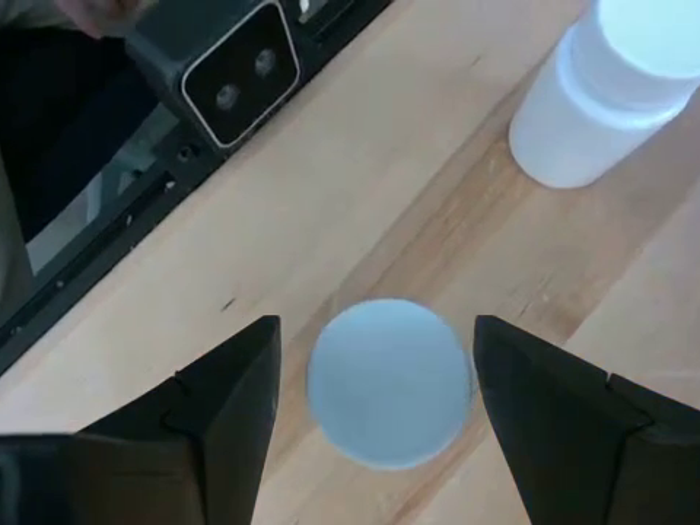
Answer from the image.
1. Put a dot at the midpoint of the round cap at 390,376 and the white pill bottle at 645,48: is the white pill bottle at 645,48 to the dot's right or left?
right
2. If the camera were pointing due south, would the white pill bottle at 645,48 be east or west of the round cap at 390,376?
west
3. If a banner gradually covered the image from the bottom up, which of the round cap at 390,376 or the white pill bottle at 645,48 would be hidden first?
the round cap
